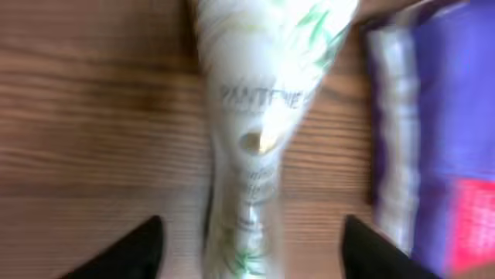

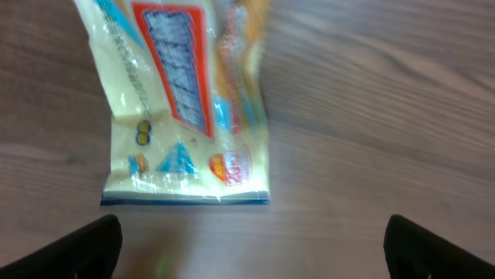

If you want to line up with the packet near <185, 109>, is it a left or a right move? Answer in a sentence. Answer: The answer is left.
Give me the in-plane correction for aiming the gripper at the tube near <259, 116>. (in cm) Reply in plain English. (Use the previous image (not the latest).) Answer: 0.5 cm right and 4.1 cm up to line up with the tube near <259, 116>.
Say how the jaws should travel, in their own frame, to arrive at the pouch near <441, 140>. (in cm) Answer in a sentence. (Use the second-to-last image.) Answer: You'd move 7.8 cm right, 2.8 cm up and 1.9 cm forward.
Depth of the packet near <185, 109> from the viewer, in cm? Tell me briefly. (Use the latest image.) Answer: Somewhere near 17.1 cm.
